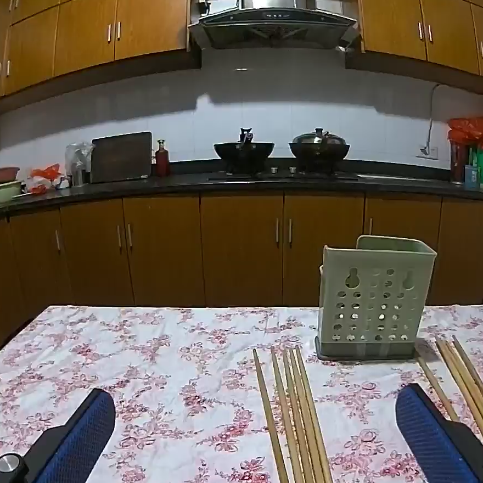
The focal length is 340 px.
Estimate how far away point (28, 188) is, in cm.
183.1
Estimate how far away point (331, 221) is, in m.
1.519
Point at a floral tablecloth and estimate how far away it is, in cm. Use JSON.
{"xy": [158, 430], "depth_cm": 29.7}
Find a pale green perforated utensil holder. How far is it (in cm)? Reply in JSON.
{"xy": [372, 304], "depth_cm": 38.0}
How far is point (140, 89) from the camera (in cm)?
177.8
